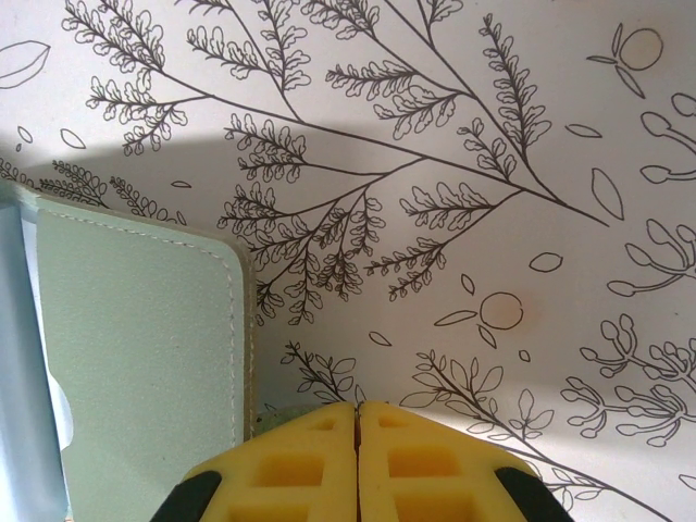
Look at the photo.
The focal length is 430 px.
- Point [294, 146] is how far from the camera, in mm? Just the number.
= 91
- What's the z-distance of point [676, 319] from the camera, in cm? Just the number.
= 8.6
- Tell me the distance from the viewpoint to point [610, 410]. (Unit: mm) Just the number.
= 93
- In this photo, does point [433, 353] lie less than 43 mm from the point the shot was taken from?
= No
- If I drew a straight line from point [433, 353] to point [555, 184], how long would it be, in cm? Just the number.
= 4.5
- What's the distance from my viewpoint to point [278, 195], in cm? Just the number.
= 9.4
